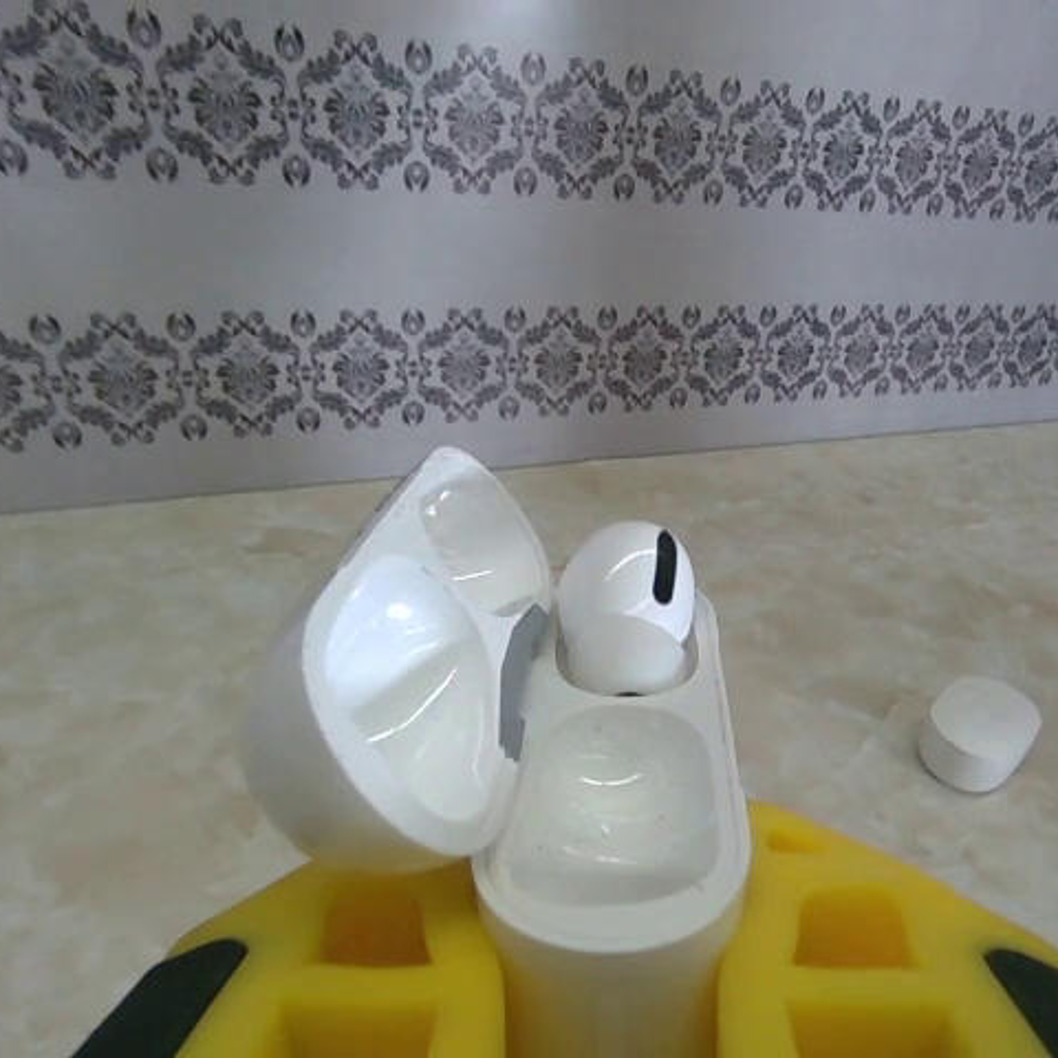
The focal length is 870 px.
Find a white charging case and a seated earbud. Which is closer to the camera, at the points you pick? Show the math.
White charging case: at (422, 737), depth: about 6.6 cm
Seated earbud: at (627, 585), depth: about 9.0 cm
Comparison: 6.6 < 9.0
Closer to the camera: white charging case
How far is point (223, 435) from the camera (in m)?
0.476
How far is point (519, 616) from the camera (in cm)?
8.8
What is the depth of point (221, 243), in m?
0.427
